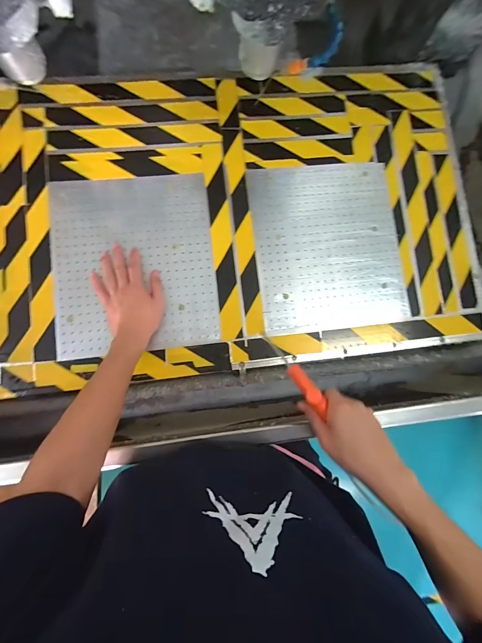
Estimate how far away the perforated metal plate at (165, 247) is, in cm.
56.5
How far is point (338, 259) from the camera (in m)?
0.59
